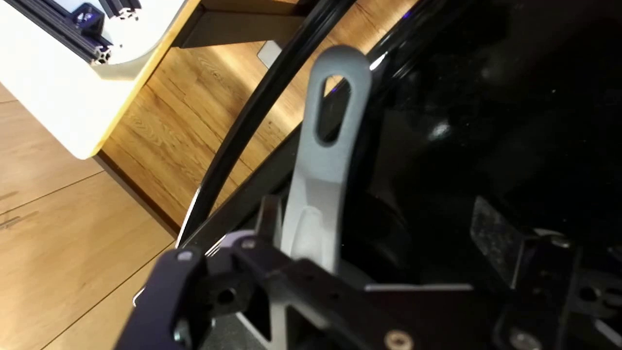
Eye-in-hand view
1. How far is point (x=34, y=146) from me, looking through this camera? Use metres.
~1.377 metres
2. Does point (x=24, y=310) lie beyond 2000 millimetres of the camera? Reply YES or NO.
NO
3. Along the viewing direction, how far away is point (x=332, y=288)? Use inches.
~3.4 inches
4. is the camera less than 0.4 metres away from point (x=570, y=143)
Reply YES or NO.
YES
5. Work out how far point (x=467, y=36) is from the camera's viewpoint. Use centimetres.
~22.4 centimetres
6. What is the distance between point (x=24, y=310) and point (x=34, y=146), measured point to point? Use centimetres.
~64.5 centimetres
